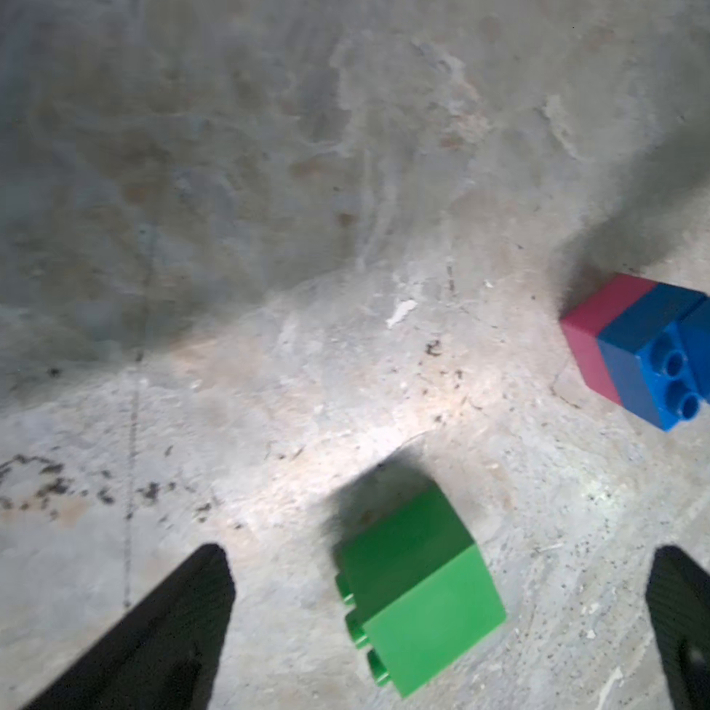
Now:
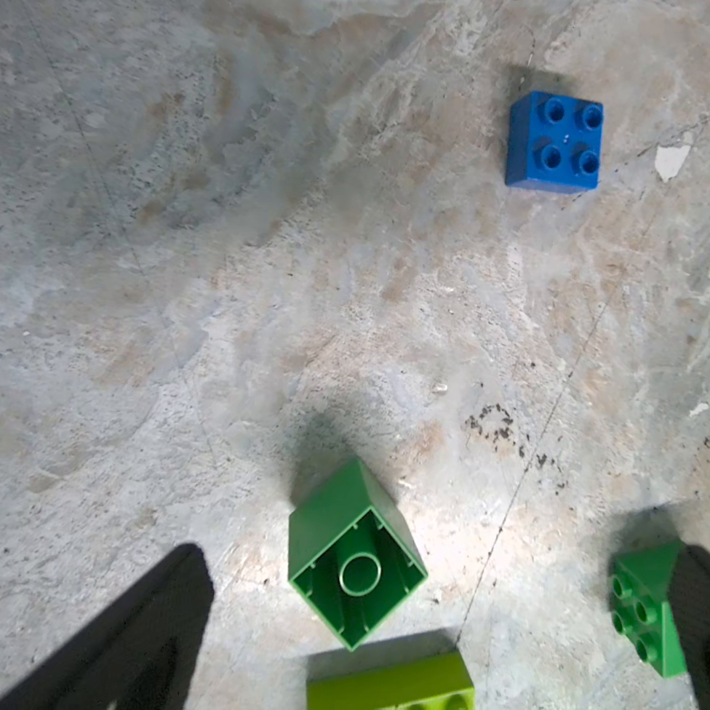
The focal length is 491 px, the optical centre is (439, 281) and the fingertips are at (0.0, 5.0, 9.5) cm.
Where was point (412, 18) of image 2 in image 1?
out of view
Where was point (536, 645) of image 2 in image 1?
[265, 690]
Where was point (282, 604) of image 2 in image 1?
out of view
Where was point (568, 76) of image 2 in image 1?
out of view
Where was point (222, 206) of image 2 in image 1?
out of view
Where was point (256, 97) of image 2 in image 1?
out of view
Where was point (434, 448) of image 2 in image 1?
out of view
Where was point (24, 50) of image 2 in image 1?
out of view
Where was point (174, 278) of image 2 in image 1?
out of view
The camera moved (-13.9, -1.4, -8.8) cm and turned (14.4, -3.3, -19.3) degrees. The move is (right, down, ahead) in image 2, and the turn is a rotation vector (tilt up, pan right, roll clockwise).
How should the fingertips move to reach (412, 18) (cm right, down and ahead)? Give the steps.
Match in image 1: out of view, so can't triangulate
Depth by eye ≈ 19.2 cm
Right of the camera ≈ -1.0 cm
Down from the camera ≈ -9.7 cm
From the fingertips = (right, down, depth) − fingertips = (-1.0, -9.7, 19.2) − (0.0, 5.0, 9.5) = (-1.0, -14.7, 9.7) cm
Is that point where the fingertips would close? no
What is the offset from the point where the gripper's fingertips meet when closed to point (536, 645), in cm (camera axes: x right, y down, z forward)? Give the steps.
Match in image 1: (265, 690)
Lens distortion: small
Without the rotation = (265, 690) rotated by (-14.4, 3.3, 19.3) degrees = (75, 829)
Parallax in x = 75 − 536 = -461 px
Pixels from centre = 75 − 439 = -364 px
Depth = (focal length × move right − pixels from centre × move ahead) / parallax = (491 × (-13.9) − (-364) × (-8.8)) / (-461) = (-6824.9 − 3203.2) / (-461) = -10028.1 / (-461) = 21.8 cm
Right of the camera ≈ 4.3 cm
Down from the camera ≈ 15.2 cm
From the fingertips = (right, down, depth) − fingertips = (4.3, 15.2, 21.8) − (0.0, 5.0, 9.5) = (4.3, 10.2, 12.3) cm
Is that point where the fingertips would close? no
